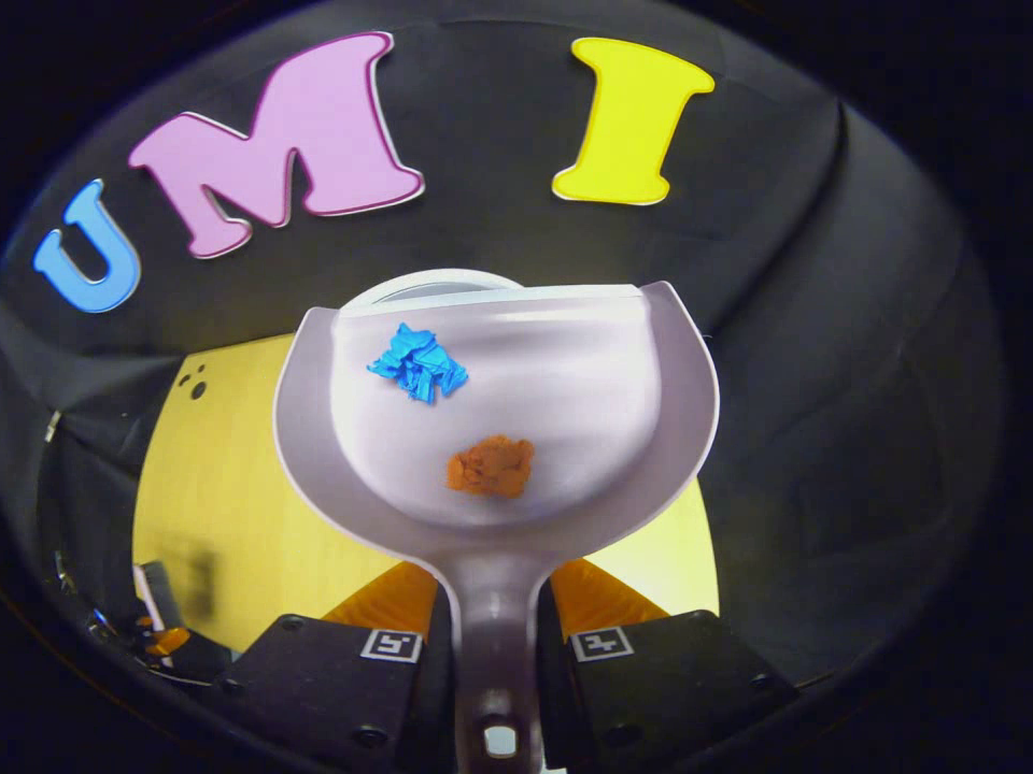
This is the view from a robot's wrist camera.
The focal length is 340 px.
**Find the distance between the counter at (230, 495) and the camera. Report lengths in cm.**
It's about 44.4 cm away.

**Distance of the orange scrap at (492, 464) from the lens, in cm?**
It's 15.0 cm away.

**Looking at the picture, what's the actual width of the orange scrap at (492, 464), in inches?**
Maybe 1.4 in.

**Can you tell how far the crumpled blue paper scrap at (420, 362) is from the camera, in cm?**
That's 16.5 cm.

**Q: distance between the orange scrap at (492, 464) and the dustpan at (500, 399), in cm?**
They're about 3.6 cm apart.

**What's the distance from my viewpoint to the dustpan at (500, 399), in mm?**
Maybe 163 mm.

